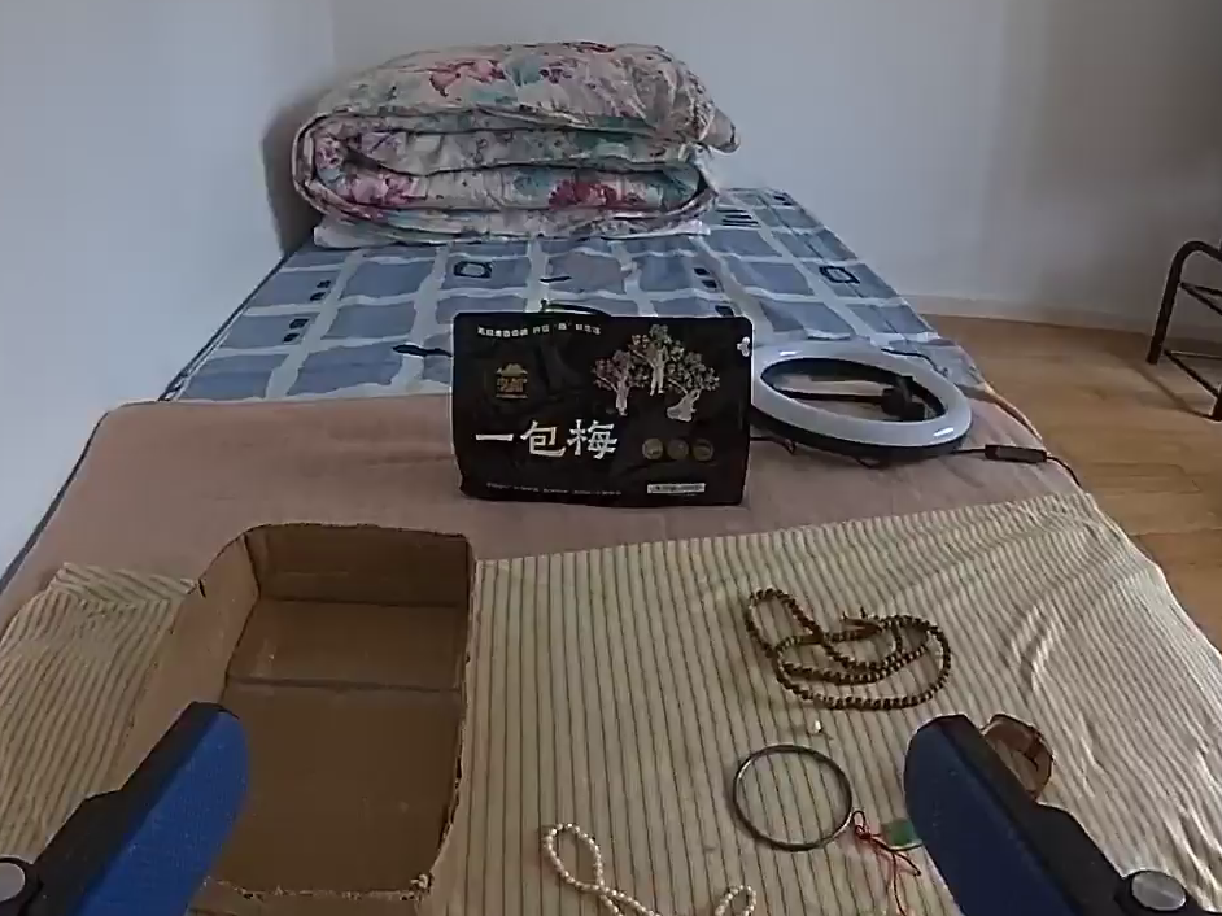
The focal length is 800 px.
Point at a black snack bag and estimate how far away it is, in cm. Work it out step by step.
Location: (625, 411)
Edge pixels: (453, 404), (749, 413)
Apparent size = sqrt((749 - 453)**2 + (413 - 404)**2) = 296 px
Physical size ~ 23.3 cm
Depth = focal length * physical size / apparent size = 800 * 23.3 / 296 = 63.0 cm
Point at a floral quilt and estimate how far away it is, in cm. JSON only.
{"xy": [510, 142], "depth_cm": 123.8}
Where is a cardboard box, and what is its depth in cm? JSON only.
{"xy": [330, 640], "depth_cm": 50.3}
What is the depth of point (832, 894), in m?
0.355
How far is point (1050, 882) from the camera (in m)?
0.068
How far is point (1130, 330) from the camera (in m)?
1.937
